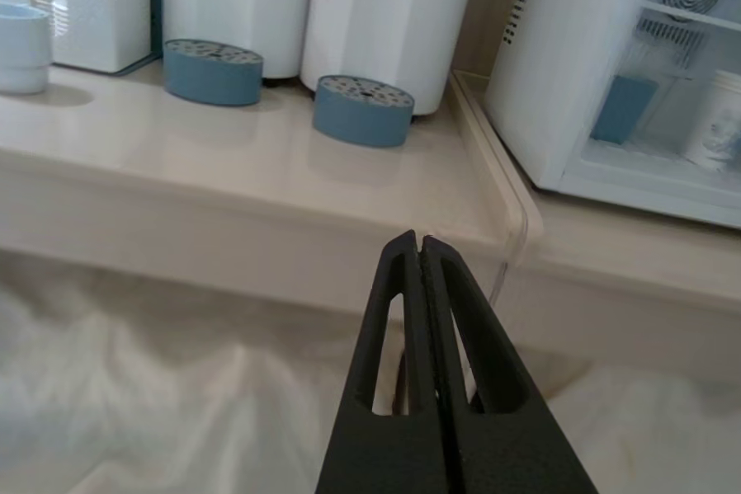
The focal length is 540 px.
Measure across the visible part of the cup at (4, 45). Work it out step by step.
Real size ≈ 9.2 cm
Edges: (4, 3), (4, 92)
Size in the image = 92 - 3 = 89 px
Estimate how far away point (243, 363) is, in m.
0.700
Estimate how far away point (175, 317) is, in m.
0.729
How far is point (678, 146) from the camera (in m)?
0.685
